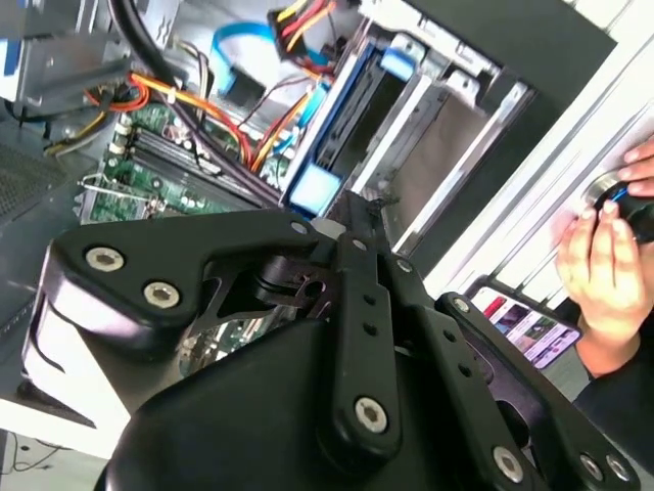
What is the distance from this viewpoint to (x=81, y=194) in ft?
1.212

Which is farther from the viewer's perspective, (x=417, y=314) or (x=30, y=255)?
(x=30, y=255)

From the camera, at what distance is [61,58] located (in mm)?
236

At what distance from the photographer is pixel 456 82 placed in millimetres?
209

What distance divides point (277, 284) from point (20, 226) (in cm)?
28.7

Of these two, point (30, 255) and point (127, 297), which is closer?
point (127, 297)

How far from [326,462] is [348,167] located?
19.4 centimetres

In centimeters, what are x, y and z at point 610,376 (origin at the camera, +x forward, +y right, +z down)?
(58.6, 41.7, 19.6)

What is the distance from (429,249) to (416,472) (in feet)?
0.604

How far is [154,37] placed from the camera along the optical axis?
0.289 metres

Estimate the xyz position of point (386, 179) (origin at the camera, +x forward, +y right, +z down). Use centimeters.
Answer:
(40.0, 6.0, -6.3)

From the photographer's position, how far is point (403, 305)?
0.109 m

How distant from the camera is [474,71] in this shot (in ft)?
0.645

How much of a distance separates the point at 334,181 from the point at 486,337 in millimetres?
148

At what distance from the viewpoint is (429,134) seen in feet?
1.162

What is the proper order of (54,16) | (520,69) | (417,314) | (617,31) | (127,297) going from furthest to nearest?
1. (617,31)
2. (54,16)
3. (520,69)
4. (417,314)
5. (127,297)

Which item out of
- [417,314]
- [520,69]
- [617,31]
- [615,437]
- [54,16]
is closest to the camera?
[417,314]

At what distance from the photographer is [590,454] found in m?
0.082

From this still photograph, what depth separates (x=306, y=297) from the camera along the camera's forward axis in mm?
112

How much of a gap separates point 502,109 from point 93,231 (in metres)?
0.199

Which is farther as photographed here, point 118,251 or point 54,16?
point 54,16

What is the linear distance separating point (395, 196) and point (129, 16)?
0.780 feet

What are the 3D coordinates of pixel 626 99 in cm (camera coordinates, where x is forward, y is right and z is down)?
(36.3, 27.3, -13.0)
